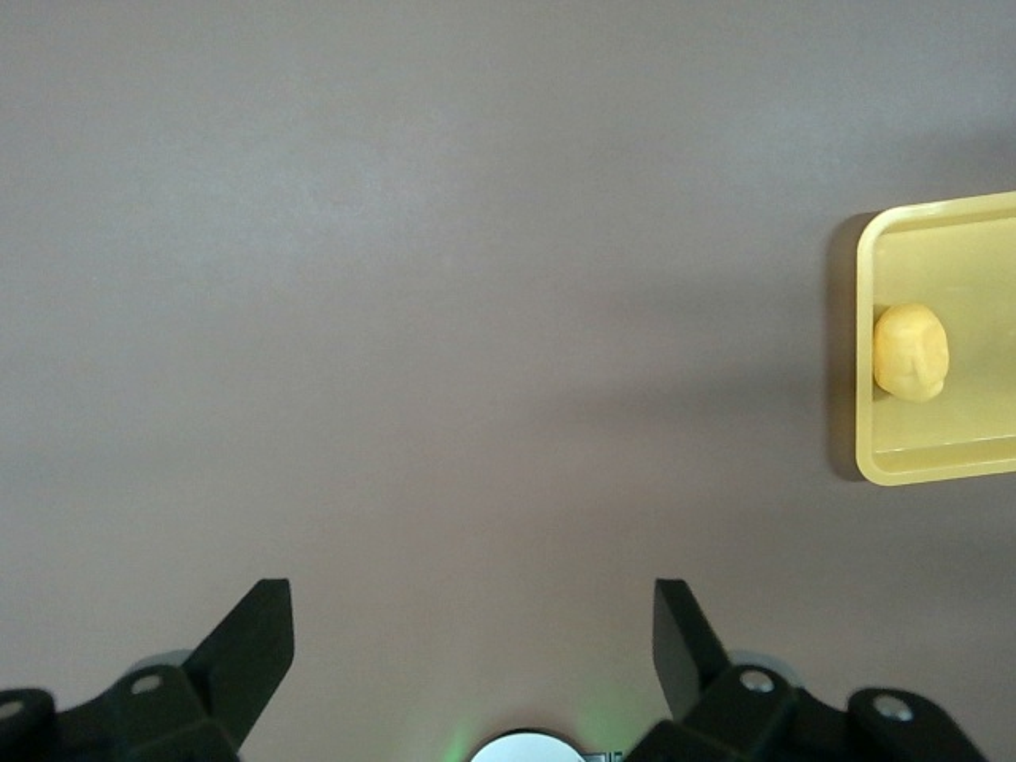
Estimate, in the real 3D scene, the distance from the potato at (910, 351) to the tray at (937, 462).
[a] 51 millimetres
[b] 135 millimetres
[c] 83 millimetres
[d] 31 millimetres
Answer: b
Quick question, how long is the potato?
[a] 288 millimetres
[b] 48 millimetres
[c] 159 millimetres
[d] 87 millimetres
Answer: d
